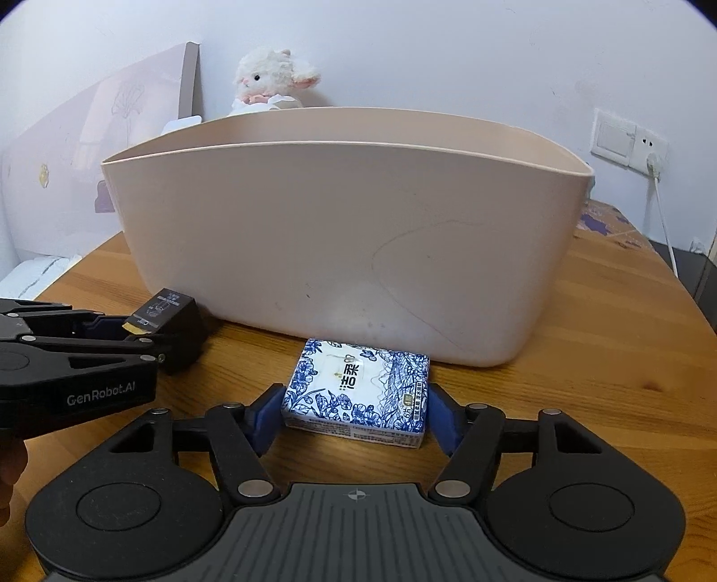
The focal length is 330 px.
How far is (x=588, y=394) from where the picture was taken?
0.536ft

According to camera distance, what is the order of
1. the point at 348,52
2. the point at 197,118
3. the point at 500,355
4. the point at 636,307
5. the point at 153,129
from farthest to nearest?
1. the point at 153,129
2. the point at 348,52
3. the point at 197,118
4. the point at 636,307
5. the point at 500,355

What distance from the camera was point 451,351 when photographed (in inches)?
6.55

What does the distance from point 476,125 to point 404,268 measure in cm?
20.4

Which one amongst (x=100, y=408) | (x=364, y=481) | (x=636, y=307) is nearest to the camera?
(x=100, y=408)

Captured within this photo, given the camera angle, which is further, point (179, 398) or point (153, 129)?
point (153, 129)

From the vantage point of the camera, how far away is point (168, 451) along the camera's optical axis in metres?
0.065

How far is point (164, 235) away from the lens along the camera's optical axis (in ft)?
0.541

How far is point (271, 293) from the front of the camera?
0.557ft

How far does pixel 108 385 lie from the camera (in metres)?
0.094

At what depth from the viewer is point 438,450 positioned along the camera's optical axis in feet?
0.467

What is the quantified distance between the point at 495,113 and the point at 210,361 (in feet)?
1.860

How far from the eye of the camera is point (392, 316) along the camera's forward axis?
0.158 m

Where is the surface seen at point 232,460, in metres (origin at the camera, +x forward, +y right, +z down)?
(0.067, -0.027, 0.033)

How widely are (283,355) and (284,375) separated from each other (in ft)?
0.048

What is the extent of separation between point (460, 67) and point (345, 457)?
0.589m

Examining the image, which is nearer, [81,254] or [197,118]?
[197,118]

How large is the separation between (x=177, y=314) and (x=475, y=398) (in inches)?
6.74

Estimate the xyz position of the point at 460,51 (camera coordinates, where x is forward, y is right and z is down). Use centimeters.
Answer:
(41.4, 17.6, -44.0)

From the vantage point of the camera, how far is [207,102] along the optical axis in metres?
0.575

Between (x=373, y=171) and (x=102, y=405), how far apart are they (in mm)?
128

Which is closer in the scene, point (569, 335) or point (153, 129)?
point (569, 335)

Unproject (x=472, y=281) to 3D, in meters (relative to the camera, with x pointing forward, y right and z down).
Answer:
(0.134, 0.049, -0.014)
